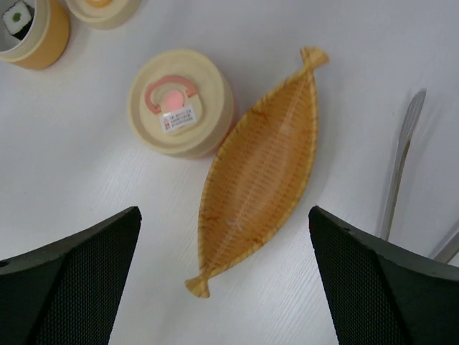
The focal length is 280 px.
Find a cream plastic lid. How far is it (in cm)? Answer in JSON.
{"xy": [179, 82], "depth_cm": 30.1}
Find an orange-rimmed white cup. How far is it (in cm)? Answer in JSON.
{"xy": [44, 44], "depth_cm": 38.2}
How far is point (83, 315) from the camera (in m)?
0.093
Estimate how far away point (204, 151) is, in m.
0.315
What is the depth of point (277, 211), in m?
0.320
